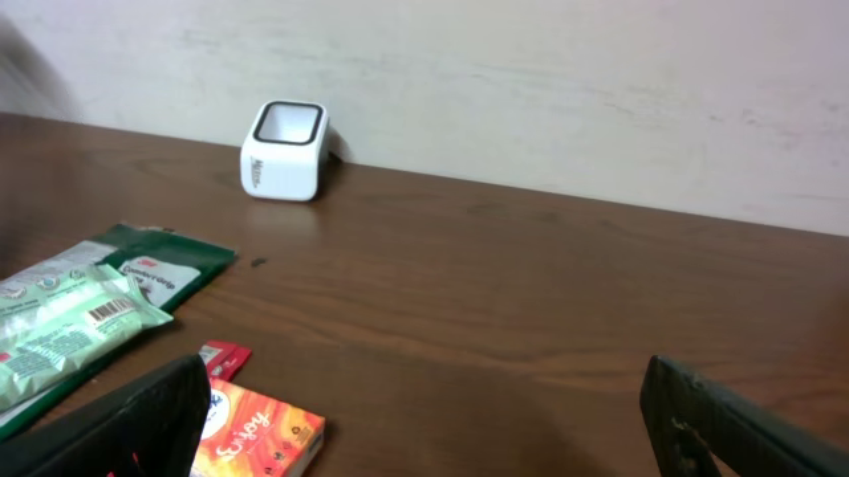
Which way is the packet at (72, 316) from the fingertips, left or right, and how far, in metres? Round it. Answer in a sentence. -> Measured sideways from the fingers, the position of the packet at (72, 316) is 0.23 metres to the left.
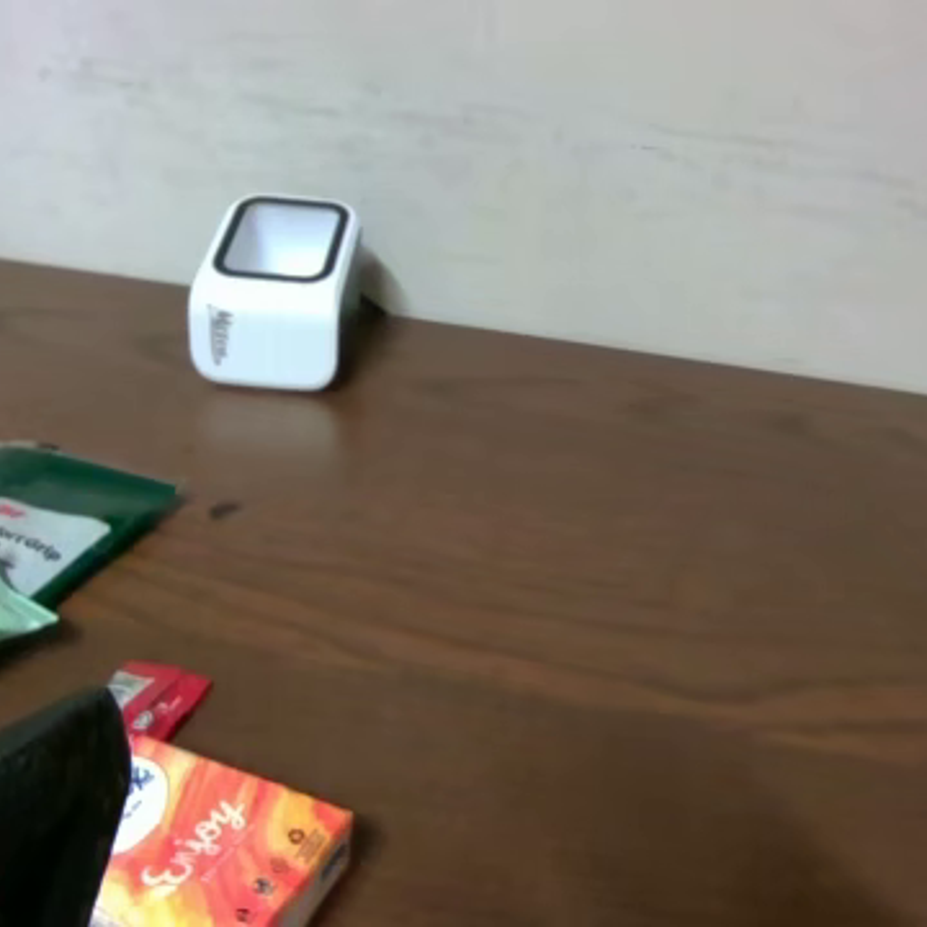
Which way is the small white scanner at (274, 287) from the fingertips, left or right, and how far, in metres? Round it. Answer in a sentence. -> Measured sideways from the fingers, the position of the small white scanner at (274, 287) is 0.16 metres to the left.
